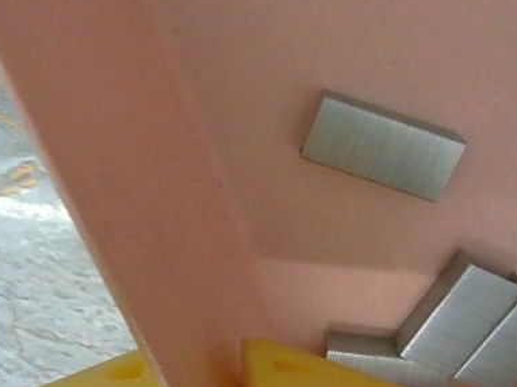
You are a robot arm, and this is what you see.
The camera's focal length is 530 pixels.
**How wide does the hand have to open to take the silver bar at (378, 145)?**
1.3 centimetres

